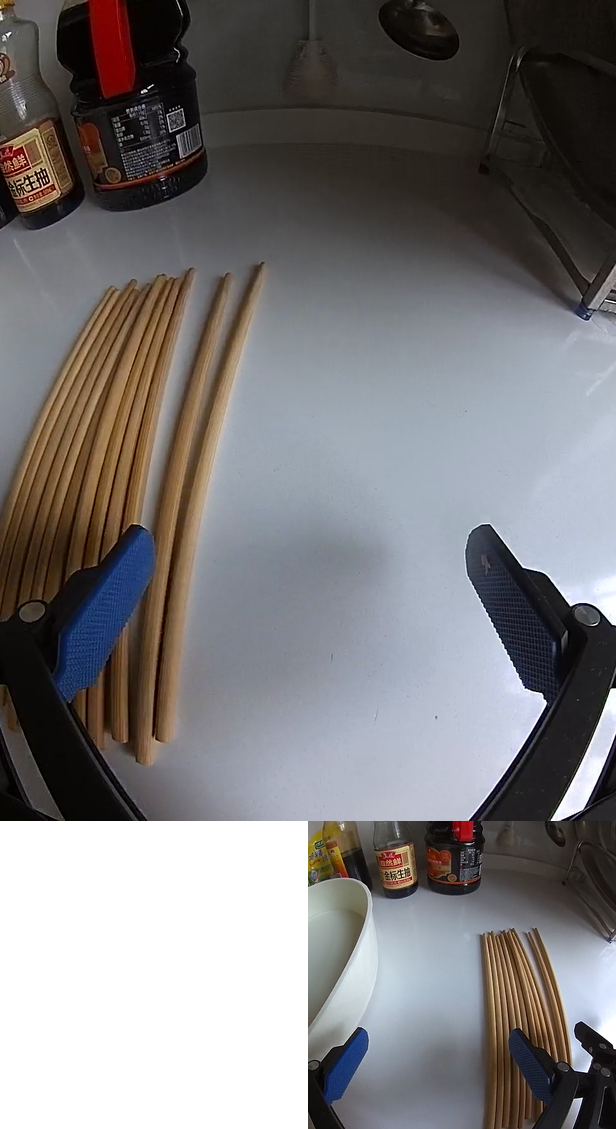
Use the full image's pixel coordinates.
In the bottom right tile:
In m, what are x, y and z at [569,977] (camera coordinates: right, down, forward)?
(0.155, 0.002, 0.217)

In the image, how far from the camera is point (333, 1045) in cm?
11.1

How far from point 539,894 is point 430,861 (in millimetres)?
236

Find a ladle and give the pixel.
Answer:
[554, 830]

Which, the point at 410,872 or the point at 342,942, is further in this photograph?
the point at 410,872

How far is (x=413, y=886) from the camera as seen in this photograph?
0.902 feet

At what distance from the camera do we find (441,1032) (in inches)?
6.55

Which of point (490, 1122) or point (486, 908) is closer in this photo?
point (490, 1122)

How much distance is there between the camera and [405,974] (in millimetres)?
198

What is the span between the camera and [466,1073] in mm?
146

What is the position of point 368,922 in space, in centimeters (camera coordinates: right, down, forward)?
(-7.9, -4.6, 12.8)

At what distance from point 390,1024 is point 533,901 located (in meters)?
0.33

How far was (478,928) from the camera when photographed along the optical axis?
9.71 inches

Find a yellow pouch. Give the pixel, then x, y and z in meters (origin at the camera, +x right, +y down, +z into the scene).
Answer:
(314, 861), at (-0.321, -0.269, 0.222)

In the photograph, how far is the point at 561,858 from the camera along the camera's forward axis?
0.35 m

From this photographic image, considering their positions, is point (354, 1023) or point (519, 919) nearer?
point (354, 1023)

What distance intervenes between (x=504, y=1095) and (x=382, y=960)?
0.21 meters

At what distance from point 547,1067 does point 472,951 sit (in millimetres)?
174

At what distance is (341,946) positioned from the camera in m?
0.18
